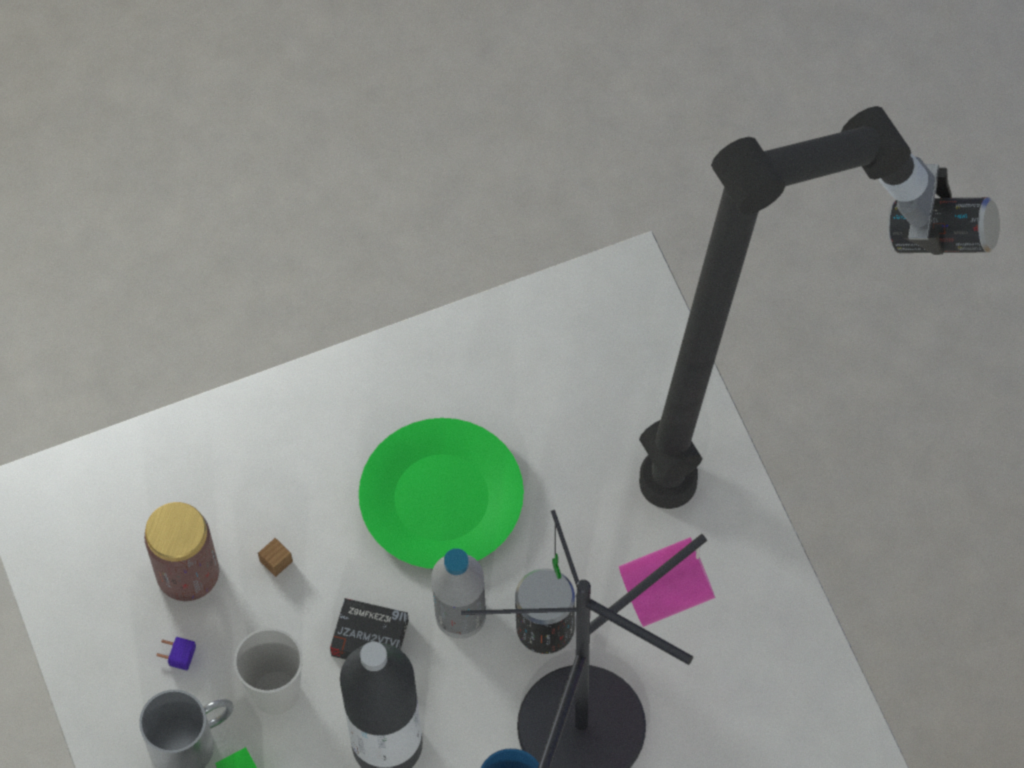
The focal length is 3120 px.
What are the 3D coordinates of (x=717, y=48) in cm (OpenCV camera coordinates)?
(34.5, -56.3, 523.6)

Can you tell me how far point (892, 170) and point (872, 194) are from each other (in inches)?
61.41

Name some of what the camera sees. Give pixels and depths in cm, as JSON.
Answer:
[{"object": "bottle", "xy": [381, 707], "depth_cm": 362.8}, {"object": "plate", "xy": [440, 491], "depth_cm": 400.4}]

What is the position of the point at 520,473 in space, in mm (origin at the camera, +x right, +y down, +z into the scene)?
(11, 115, 3997)

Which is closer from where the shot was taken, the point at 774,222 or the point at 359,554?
the point at 359,554

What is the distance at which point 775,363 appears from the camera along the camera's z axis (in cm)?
497.9

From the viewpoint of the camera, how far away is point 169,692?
3.80 meters

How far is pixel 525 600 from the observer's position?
3.82m

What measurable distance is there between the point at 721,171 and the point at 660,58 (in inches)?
75.04

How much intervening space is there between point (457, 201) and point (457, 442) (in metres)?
1.15

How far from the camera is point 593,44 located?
17.201ft

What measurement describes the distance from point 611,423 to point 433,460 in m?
0.24

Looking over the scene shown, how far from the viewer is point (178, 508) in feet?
12.63

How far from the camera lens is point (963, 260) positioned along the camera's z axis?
16.582 feet

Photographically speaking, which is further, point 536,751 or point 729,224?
point 536,751

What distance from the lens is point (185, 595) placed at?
12.873ft

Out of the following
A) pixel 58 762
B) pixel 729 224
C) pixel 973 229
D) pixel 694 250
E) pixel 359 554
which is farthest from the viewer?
pixel 694 250

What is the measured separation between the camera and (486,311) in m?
4.12
